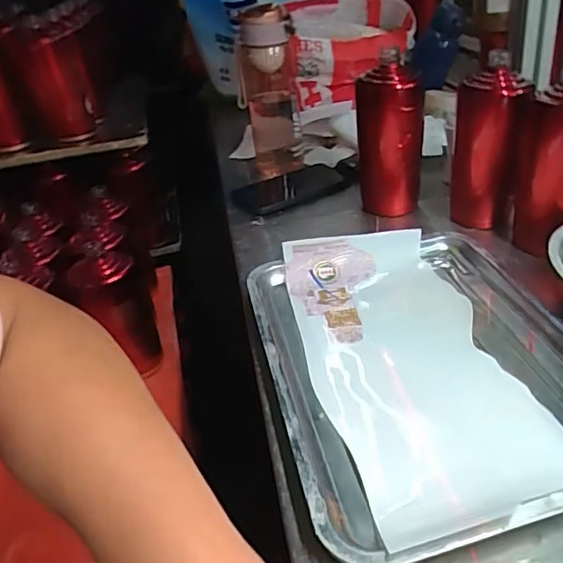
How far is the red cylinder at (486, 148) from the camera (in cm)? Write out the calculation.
Endpoints: (500, 65), (464, 228)
Actual size ≈ 19.5 cm
Size in pixels = sqrt((500 - 464)^2 + (228 - 65)^2) = 167 px
Focal length ≈ 530 px
Depth = focal length * actual size / size in pixels = 530 * 19.5 / 167 = 61.9 cm
